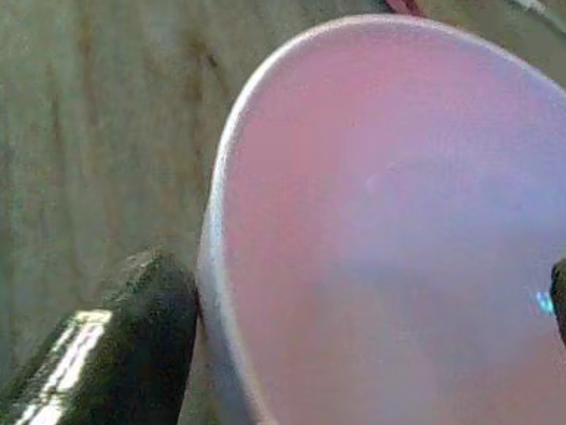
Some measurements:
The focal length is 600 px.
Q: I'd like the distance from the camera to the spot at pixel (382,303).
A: 5.9 inches
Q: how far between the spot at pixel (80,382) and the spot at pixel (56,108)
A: 4.2 inches
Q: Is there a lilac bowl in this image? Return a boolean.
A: true
